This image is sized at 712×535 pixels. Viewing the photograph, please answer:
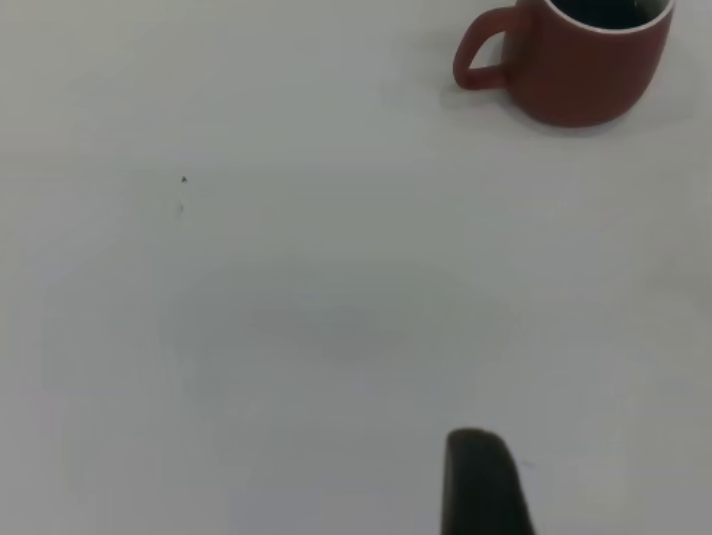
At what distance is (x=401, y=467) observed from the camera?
473 mm

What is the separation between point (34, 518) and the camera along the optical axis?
0.460 m

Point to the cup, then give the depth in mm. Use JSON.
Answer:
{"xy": [581, 37], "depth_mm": 503}

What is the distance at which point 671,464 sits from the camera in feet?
1.559

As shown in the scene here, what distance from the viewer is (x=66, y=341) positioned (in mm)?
504

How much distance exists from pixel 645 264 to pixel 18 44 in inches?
16.84

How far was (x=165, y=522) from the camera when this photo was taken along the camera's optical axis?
0.460 meters

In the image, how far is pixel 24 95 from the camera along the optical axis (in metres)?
0.581

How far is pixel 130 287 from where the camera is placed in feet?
1.704

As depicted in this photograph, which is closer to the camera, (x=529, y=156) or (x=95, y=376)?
(x=95, y=376)

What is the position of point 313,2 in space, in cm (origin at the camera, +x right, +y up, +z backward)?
(-2.9, 18.2, -61.8)

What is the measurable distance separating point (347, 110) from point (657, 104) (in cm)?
19.7

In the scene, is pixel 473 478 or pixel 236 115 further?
pixel 236 115

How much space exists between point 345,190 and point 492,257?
0.099 meters

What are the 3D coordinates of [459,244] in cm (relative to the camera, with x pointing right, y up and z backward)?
(6.2, 1.4, -53.3)

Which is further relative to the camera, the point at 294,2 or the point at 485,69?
the point at 294,2

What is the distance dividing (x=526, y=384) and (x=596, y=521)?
7.9 cm

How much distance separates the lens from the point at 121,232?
536 millimetres
